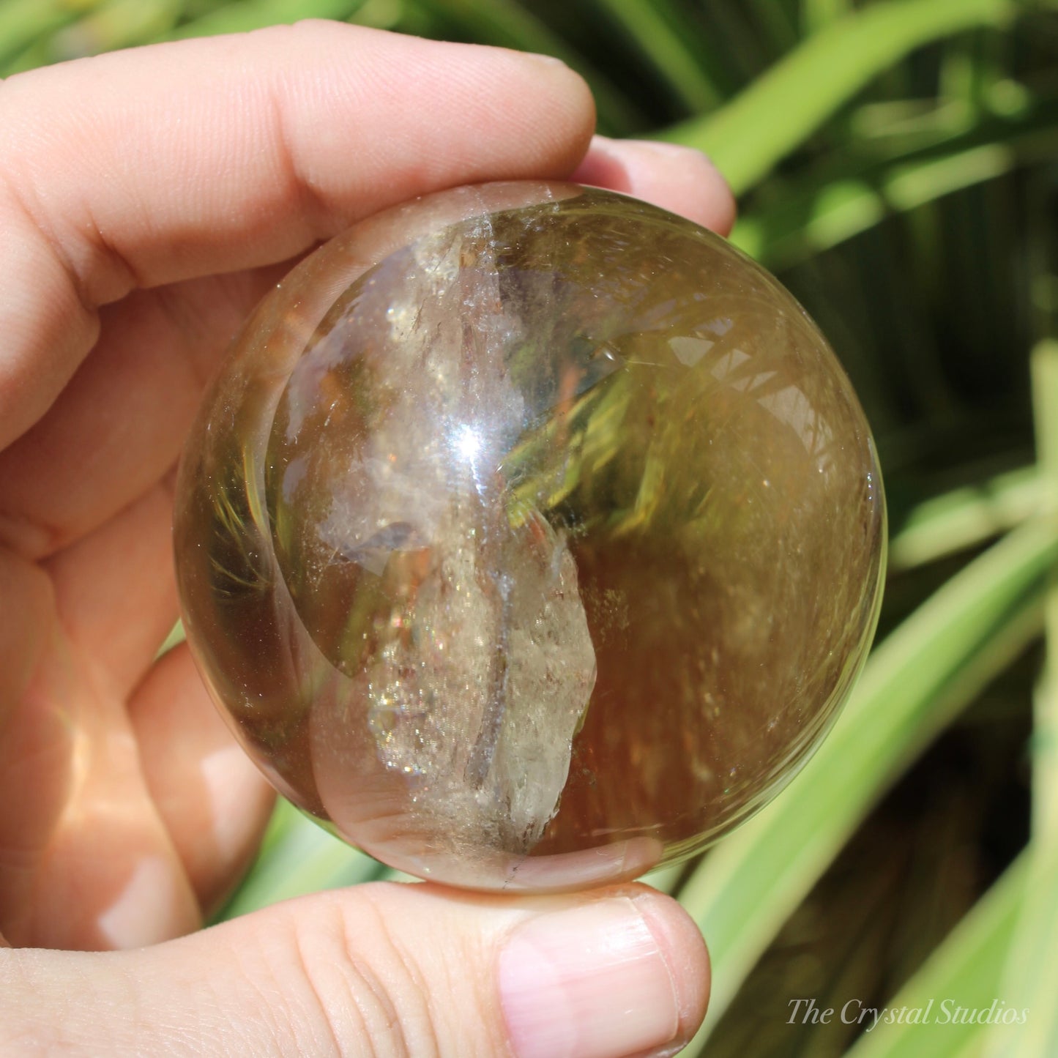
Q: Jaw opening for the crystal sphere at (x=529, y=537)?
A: roughly 2.6 inches
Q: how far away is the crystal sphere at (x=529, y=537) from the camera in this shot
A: roughly 5.5 inches
